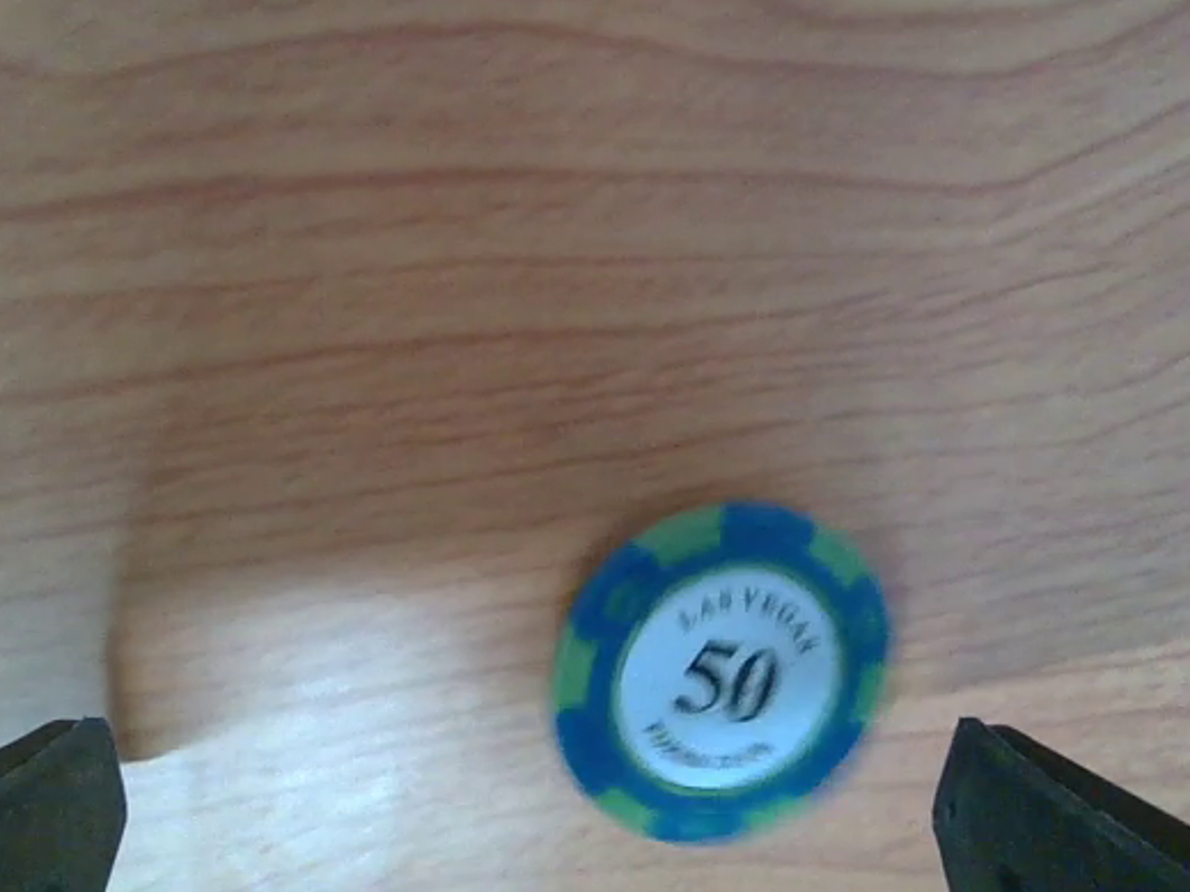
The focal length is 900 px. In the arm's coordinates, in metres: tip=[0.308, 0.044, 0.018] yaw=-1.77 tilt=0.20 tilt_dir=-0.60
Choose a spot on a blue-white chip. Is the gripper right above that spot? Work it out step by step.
Blue-white chip: pixel (718, 675)
Going straight down, the gripper lands at: (523, 723)
Error right in the picture ~ 0.022 m
Error up in the picture ~ 0.007 m
Picture right, in the arm's axes = (cos(yaw), sin(yaw)) = (cos(-1.77), sin(-1.77)) = (-0.198, -0.980)
Picture up, in the arm's axes = (-sin(yaw), cos(yaw)) = (0.980, -0.198)
Move = error right * picture right + error up * picture up = 0.022 * (-0.198, -0.980) + 0.007 * (0.980, -0.198) = (0.003, -0.023) m
Target = tip + move = (0.308, 0.044) + (0.003, -0.023) = (0.311, 0.021) m
Distance to move = sqrt(0.003**2 + (-0.023)**2) = 0.023 m
Lined up (within 0.02 m)? 0.023 >= 0.02, so no
